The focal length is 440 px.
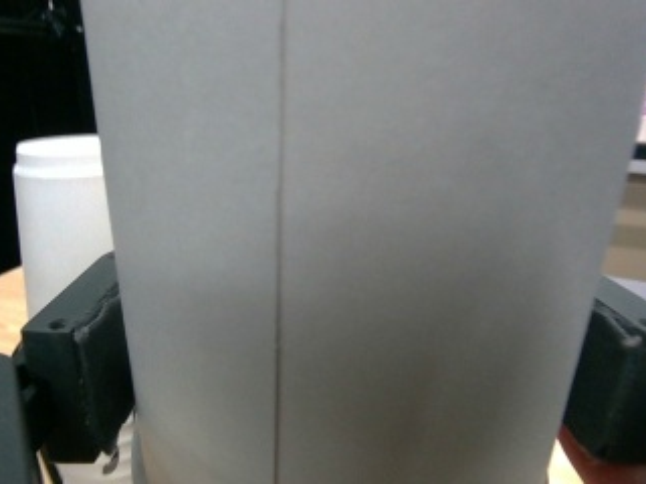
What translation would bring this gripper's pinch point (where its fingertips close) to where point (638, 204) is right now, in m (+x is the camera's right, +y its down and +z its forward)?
(0.991, -0.124, 1.331)

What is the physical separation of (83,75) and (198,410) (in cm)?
156.9

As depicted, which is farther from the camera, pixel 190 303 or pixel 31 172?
pixel 31 172

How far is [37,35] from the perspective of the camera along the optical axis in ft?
3.935

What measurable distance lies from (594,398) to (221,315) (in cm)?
6.1

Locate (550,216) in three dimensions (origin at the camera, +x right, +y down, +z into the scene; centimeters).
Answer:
(2.5, -0.3, 4.9)

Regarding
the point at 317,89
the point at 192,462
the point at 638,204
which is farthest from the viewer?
the point at 638,204

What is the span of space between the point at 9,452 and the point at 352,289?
4.3 cm

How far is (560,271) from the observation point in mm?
53

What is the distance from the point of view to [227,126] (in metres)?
0.044

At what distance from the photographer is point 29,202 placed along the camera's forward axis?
200 millimetres

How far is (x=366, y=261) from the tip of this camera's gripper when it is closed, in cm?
6.5

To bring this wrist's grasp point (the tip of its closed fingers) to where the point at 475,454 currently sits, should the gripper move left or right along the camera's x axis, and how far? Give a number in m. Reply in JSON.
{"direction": "right", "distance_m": 0.020}

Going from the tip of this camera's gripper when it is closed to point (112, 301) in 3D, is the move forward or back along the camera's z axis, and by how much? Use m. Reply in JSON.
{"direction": "back", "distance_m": 0.042}

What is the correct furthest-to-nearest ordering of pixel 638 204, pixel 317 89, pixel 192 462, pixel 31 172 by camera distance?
pixel 638 204 → pixel 31 172 → pixel 192 462 → pixel 317 89

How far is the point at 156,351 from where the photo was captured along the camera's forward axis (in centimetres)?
5.8

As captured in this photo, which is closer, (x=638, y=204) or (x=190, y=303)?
(x=190, y=303)

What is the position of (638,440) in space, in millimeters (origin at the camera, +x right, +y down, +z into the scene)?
(48, 31, 70)

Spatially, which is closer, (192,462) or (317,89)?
(317,89)

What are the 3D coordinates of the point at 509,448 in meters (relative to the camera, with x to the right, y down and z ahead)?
(0.026, 0.029, 0.062)

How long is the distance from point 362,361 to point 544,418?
0.030m

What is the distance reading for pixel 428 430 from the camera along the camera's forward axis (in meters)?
0.057

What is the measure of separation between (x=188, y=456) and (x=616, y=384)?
0.209 ft

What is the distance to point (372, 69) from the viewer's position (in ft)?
0.135

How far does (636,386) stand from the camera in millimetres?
66

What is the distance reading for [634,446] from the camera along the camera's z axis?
2.79 inches

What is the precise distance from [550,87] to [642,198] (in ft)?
5.591
